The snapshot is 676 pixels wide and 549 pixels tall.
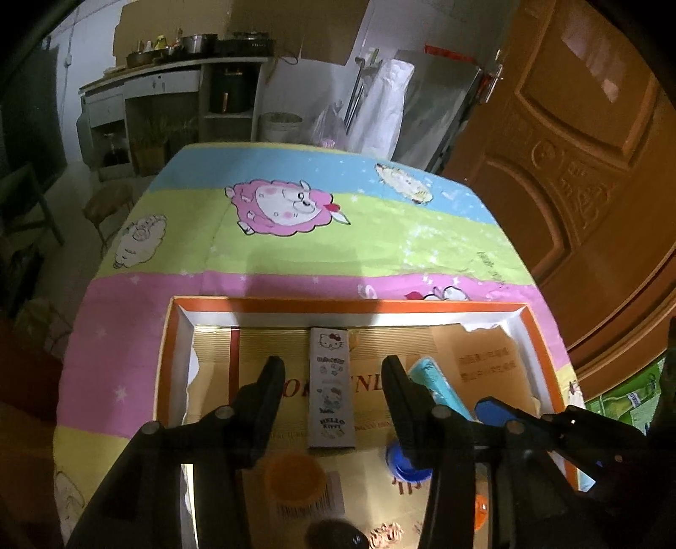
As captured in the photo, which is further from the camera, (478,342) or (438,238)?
(438,238)

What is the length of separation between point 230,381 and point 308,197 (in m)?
0.210

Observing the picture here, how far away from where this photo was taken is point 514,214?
0.593m

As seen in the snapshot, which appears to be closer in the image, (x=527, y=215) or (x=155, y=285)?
(x=155, y=285)

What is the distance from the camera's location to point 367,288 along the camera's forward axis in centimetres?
21.1

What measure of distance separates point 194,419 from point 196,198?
22.0cm

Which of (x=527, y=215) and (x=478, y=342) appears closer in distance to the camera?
(x=478, y=342)

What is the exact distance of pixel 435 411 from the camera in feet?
0.245

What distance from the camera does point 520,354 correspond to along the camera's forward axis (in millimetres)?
203

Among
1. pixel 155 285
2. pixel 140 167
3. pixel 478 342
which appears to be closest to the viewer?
pixel 155 285

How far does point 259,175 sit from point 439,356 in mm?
279

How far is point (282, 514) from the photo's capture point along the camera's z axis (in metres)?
0.098

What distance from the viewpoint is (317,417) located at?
128 mm

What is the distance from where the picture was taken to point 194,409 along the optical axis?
0.125m

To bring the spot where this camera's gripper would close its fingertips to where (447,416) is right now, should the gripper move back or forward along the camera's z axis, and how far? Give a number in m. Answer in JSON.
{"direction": "back", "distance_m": 0.059}

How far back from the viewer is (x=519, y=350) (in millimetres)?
205

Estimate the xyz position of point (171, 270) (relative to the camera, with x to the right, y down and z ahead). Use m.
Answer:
(-0.131, -0.020, 0.179)

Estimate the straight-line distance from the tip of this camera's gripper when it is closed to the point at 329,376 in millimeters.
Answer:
19

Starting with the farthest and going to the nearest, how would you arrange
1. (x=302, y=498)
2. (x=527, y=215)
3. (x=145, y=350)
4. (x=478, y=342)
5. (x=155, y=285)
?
(x=527, y=215) → (x=478, y=342) → (x=155, y=285) → (x=145, y=350) → (x=302, y=498)

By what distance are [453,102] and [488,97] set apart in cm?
29.2

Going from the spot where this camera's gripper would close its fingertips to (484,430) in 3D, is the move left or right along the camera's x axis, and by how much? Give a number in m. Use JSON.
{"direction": "right", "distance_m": 0.049}

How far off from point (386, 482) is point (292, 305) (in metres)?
0.122

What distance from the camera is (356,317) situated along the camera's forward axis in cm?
17.4

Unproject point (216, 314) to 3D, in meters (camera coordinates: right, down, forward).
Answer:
(-0.073, 0.012, 0.149)

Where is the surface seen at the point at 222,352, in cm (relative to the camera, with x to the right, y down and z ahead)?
(-7.2, 3.7, 15.1)

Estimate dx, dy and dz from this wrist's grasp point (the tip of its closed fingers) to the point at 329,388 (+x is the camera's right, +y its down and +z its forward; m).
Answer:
(-0.003, 0.018, 0.010)

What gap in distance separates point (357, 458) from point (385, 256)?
178 mm
